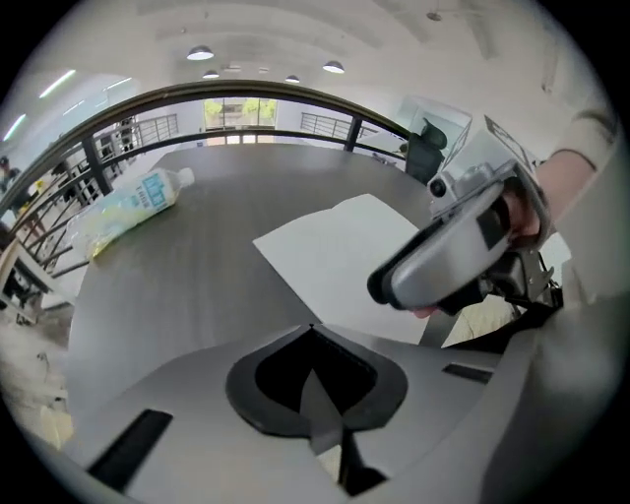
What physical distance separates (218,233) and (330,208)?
21.0 cm

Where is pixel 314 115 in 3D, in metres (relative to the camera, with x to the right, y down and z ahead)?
(0.075, -5.374, 4.648)

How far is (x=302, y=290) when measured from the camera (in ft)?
0.54

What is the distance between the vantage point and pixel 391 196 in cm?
42.8

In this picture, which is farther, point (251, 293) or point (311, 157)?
point (311, 157)

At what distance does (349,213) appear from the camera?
0.970 ft

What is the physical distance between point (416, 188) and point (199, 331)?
852mm

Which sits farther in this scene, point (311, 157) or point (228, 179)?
point (311, 157)

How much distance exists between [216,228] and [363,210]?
0.953 feet

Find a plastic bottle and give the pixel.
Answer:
(133, 208)

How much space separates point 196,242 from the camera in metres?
0.17

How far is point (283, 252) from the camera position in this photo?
19.7 centimetres

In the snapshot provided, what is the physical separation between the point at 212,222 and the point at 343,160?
57.2 centimetres

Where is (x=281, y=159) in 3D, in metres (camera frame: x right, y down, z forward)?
(-0.104, -0.303, 0.439)

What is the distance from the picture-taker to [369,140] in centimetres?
227.5

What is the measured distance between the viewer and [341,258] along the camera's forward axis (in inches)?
8.23

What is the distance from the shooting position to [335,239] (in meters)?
0.23

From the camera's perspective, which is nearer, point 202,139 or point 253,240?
point 253,240
